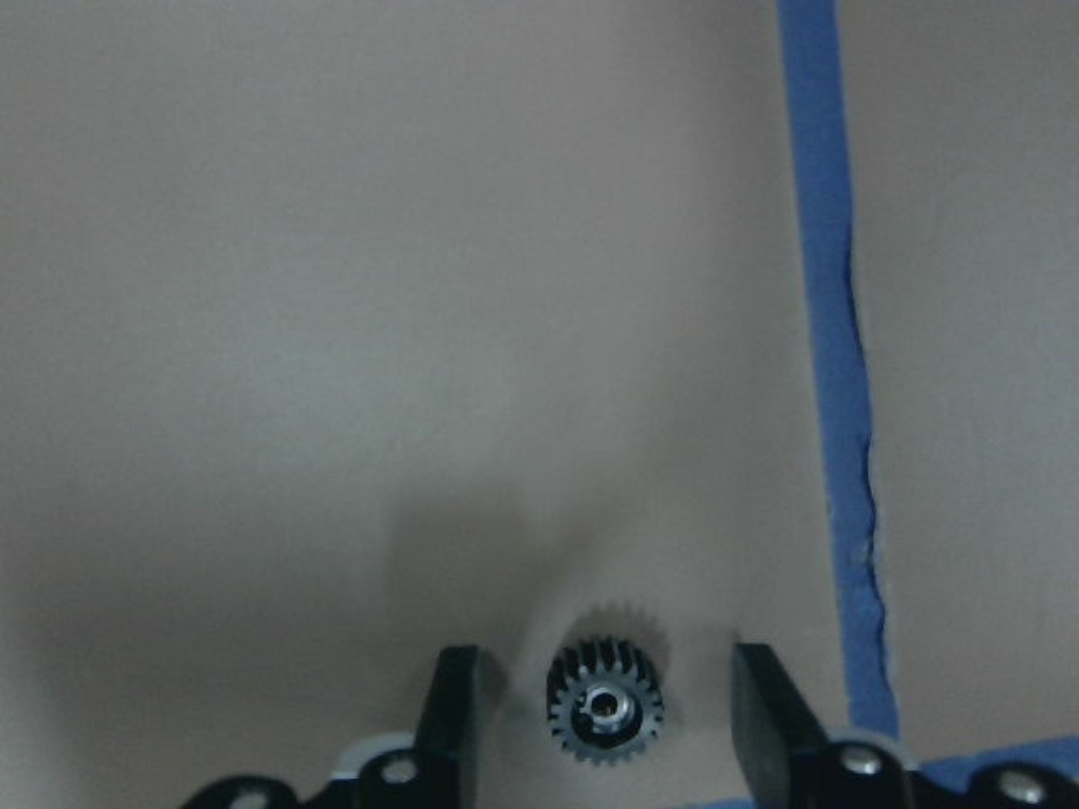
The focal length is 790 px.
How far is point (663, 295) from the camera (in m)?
0.147
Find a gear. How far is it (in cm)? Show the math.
Position in the image: (604, 703)
Endpoints: (606, 637), (606, 760)
Span in pixels = 760 - 637 = 123 px
Real span ≈ 2.6 cm
Depth = focal length × real span / span in pixels = 790 × 2.6 / 123 = 16.7 cm
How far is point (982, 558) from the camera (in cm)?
16.1
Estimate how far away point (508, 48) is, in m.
0.137
